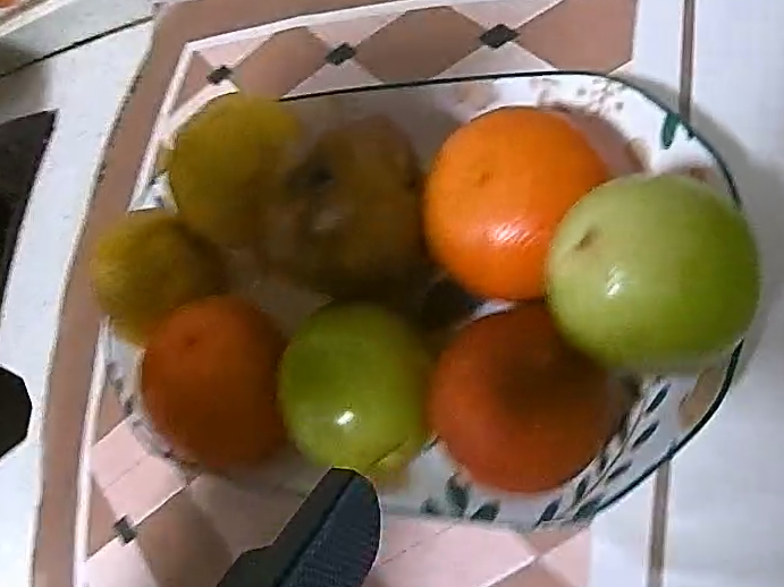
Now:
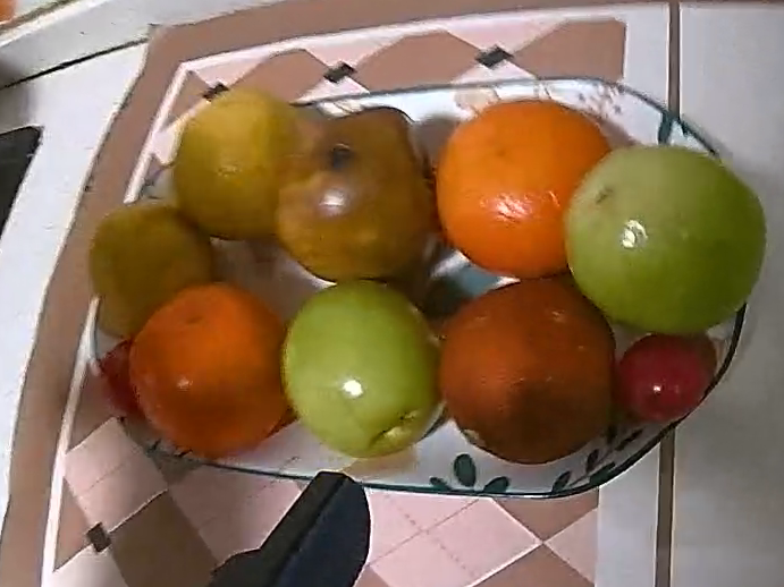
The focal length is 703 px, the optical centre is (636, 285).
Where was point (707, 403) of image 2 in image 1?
[702, 432]
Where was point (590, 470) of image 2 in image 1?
[579, 501]
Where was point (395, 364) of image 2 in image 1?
[385, 397]
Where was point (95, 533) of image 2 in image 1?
[121, 525]
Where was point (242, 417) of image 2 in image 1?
[244, 435]
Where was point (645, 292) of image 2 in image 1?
[630, 335]
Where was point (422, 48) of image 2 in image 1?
[425, 26]
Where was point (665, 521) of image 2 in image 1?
[657, 543]
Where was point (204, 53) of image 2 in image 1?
[209, 33]
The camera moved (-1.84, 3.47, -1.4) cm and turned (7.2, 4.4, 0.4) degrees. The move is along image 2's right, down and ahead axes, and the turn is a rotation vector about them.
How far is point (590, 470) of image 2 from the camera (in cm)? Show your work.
In image 1: (579, 501)
Lens distortion: too large to triangulate
Depth ~ 20.9 cm
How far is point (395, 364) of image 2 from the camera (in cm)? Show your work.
In image 1: (385, 397)
Lens distortion: too large to triangulate
Depth ~ 20.0 cm
